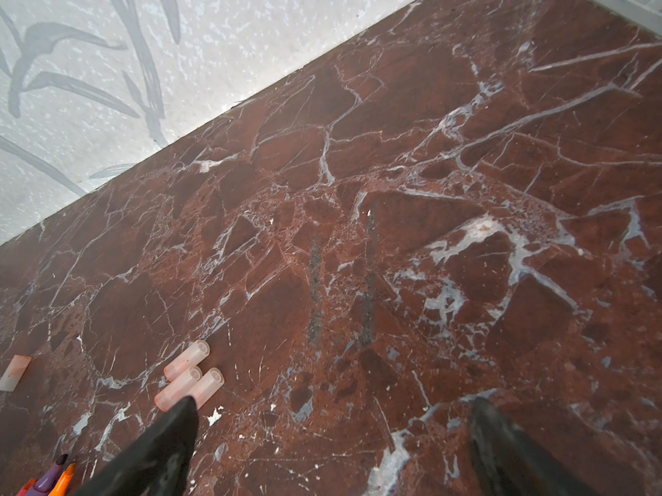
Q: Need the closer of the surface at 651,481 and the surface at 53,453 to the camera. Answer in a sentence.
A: The surface at 651,481 and the surface at 53,453 differ in depth, and the closer of them is the surface at 651,481.
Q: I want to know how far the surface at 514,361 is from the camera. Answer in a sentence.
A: Along the camera's viewing axis, the surface at 514,361 is 0.159 metres out.
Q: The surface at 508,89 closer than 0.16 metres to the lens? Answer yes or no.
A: no
